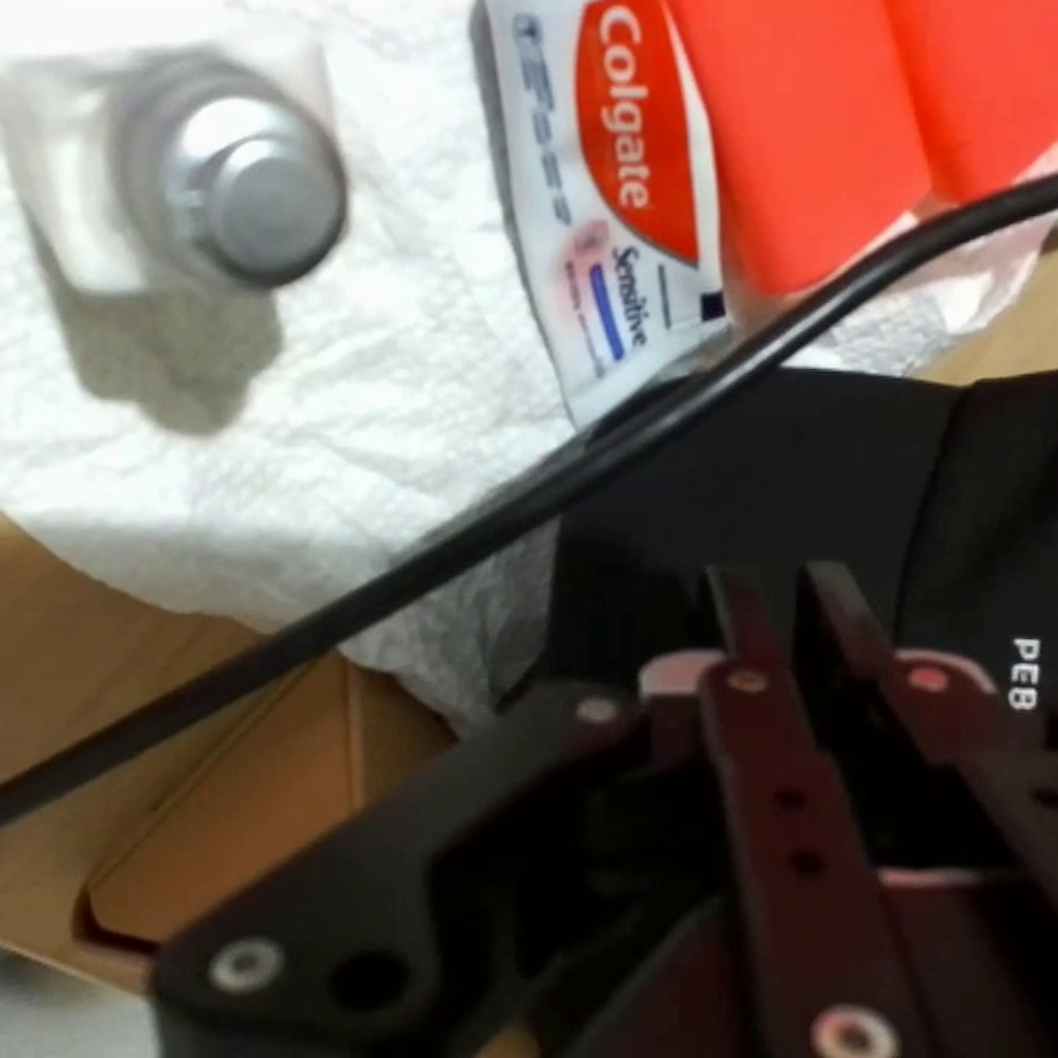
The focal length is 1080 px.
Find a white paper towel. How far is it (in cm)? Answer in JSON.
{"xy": [228, 453], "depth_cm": 17.8}
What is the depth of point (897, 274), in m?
0.170
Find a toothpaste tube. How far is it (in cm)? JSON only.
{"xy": [601, 119], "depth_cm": 17.3}
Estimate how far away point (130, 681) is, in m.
0.190
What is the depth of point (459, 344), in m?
0.192
